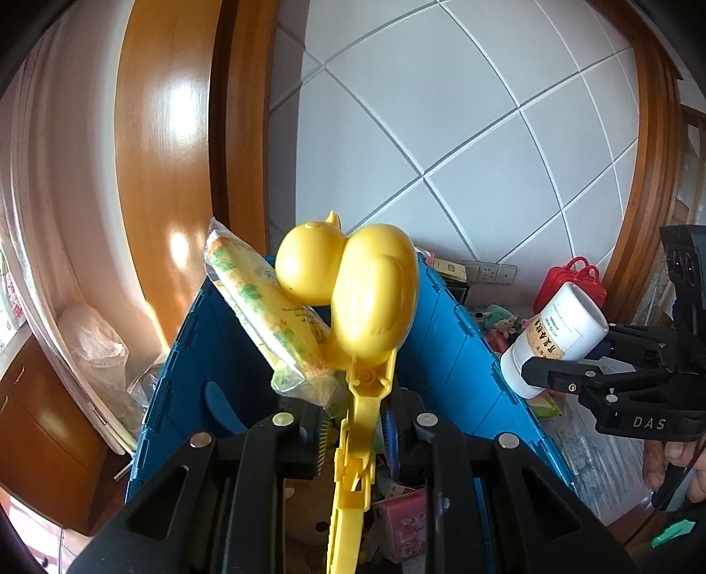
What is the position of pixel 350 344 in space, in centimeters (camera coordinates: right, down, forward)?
(0.0, 1.3, 8.0)

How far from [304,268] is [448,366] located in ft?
1.158

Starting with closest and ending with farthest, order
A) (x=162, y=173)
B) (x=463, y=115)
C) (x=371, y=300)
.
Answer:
(x=371, y=300)
(x=162, y=173)
(x=463, y=115)

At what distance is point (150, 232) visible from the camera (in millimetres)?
547

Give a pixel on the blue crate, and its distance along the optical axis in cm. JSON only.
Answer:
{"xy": [463, 353], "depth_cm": 34.5}

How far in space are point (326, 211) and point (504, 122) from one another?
0.608 metres

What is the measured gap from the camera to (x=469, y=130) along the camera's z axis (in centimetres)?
60.4

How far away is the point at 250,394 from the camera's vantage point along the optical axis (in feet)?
1.567

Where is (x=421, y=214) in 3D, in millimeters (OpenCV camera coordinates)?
(201, -245, 746)

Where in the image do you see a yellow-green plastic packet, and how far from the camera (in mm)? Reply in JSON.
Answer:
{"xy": [265, 309], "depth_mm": 87}

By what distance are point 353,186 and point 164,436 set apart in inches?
27.04

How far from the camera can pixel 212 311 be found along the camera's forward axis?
14.55 inches

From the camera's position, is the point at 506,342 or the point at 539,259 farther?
the point at 539,259

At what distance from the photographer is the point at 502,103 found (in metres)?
0.549

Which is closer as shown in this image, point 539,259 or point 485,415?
point 485,415

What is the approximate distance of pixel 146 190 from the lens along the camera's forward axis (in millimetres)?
487

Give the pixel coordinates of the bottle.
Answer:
[556, 336]

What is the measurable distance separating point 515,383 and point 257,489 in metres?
0.277

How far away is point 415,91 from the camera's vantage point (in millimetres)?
544

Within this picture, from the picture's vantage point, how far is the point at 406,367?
52.4cm
